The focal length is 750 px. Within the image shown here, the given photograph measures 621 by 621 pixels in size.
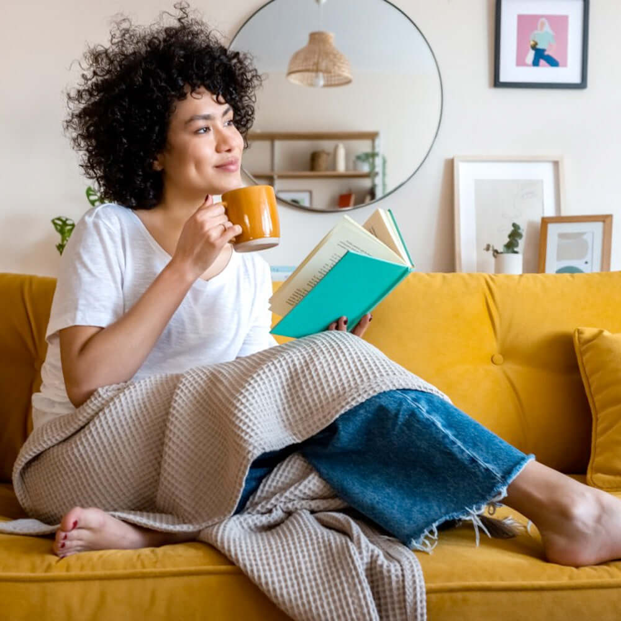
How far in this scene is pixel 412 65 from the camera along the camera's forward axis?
2383 millimetres

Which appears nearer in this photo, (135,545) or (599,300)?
(135,545)

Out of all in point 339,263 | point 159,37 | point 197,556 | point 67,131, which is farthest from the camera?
point 67,131

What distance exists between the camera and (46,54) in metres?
2.37

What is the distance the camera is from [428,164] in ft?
7.91

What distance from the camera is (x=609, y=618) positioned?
95 cm

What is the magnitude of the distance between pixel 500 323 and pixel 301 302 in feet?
2.02

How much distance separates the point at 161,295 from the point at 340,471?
0.42 m

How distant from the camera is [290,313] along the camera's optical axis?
1303mm

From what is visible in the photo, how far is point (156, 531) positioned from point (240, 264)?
63 centimetres

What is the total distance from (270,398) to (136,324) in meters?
0.29

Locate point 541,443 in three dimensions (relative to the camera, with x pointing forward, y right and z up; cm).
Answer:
(162, 50, -29)

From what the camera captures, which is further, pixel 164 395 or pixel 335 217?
pixel 335 217

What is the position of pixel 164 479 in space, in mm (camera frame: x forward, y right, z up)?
(1120, -218, -253)

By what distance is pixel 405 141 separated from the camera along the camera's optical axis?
238 cm

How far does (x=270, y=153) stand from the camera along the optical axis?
2359mm

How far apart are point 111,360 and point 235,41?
147 centimetres

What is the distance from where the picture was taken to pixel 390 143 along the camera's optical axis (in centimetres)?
238

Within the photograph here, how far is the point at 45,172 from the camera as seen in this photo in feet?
7.80

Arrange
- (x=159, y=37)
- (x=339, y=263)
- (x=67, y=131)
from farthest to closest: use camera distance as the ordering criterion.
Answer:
(x=67, y=131), (x=159, y=37), (x=339, y=263)

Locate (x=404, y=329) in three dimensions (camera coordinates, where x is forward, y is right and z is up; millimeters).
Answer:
(1680, 211, -42)

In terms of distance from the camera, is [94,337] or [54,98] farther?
[54,98]

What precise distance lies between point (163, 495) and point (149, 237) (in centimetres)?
51
